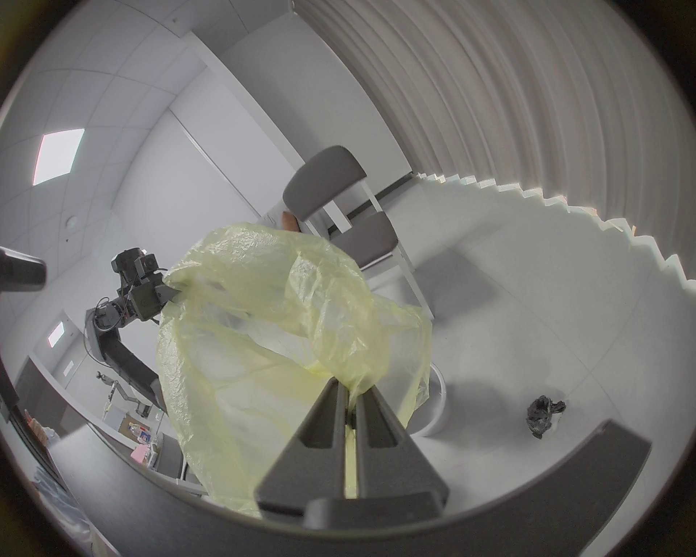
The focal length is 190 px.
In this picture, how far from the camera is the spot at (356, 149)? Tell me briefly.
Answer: Looking through the camera, the spot at (356, 149) is about 2051 millimeters away.
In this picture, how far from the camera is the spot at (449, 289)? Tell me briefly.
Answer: Looking through the camera, the spot at (449, 289) is about 832 millimeters away.
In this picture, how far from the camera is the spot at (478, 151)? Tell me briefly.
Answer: Looking through the camera, the spot at (478, 151) is about 1051 millimeters away.
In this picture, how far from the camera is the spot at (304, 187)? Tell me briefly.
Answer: Looking through the camera, the spot at (304, 187) is about 800 millimeters away.
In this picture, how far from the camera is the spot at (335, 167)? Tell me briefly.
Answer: Looking through the camera, the spot at (335, 167) is about 743 millimeters away.
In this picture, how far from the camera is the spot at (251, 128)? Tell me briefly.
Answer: Looking through the camera, the spot at (251, 128) is about 1731 millimeters away.
